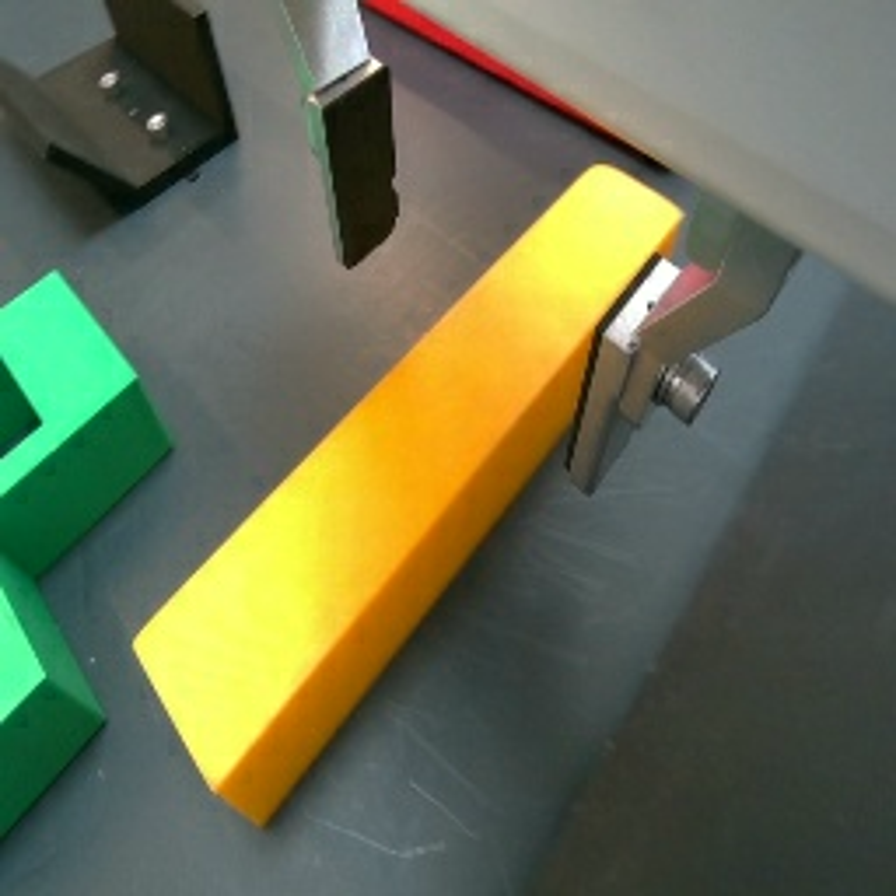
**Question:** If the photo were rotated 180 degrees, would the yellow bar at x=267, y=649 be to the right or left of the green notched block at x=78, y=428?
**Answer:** left

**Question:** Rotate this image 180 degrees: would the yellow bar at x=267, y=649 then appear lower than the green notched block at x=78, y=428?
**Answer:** no

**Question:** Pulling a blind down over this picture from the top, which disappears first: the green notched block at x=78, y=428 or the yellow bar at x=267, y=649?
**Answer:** the green notched block

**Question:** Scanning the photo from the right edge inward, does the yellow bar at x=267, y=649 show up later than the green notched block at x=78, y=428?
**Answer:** no

